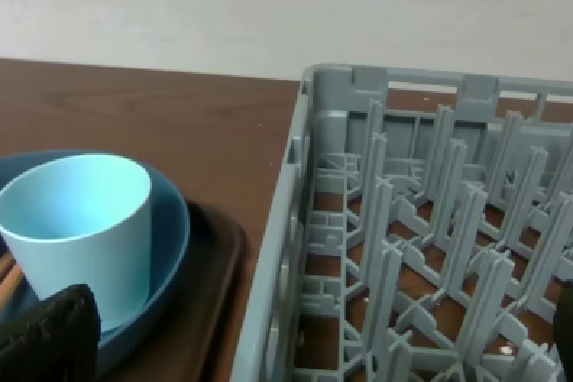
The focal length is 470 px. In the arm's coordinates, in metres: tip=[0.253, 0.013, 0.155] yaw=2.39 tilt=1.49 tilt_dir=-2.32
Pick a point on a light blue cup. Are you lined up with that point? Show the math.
Light blue cup: at (70, 210)
Spot straight below the gripper: below the picture
Gap right in the picture ≈ -0.145 m
Gap up in the picture ≈ 0.158 m
Picture right, in the arm's axes = (cos(yaw), sin(yaw)) = (cos(2.39), sin(2.39)) = (-0.731, 0.683)
Picture up, in the arm's axes = (-sin(yaw), cos(yaw)) = (-0.683, -0.731)
Move = gap right * picture right + gap up * picture up = -0.145 * (-0.731, 0.683) + 0.158 * (-0.683, -0.731) = (-0.002, -0.215) m
New position = tip + move = (0.253, 0.013) + (-0.002, -0.215) = (0.251, -0.202) m
Distance to move = sqrt((-0.002)^2 + (-0.215)^2) = 0.215 m
Lined up (within 0.02 m)? 0.215 >= 0.02, so no
